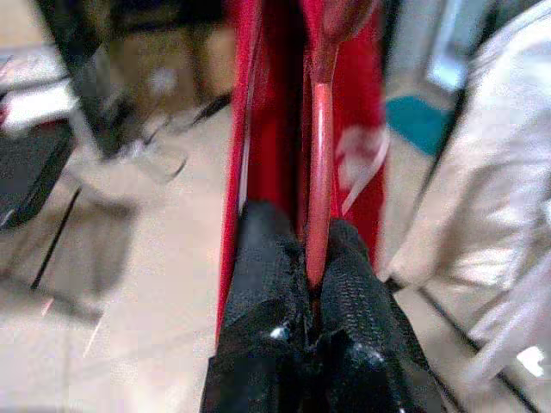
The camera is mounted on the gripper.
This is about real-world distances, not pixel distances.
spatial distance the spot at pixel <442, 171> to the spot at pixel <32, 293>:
96.3 cm
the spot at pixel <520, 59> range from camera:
38.4 cm
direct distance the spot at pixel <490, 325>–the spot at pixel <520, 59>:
41.0 cm
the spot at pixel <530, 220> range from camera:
47.8 cm
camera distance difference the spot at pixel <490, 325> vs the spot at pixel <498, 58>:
17.6 cm
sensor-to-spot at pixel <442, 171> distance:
44.2 cm
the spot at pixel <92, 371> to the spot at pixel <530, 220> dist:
98.9 cm
